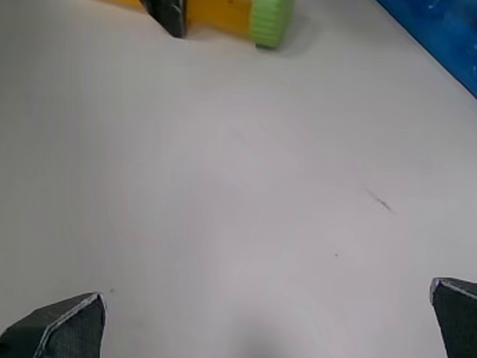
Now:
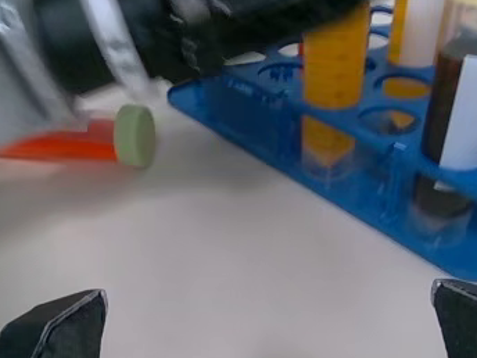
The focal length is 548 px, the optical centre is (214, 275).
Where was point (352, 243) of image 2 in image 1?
[433, 91]
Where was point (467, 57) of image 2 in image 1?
out of view
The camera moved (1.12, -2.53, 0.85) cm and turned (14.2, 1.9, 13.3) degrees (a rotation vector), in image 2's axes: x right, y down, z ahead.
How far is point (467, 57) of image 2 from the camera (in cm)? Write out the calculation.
Match in image 1: out of view, so can't triangulate
Estimated depth ~ 19.7 cm
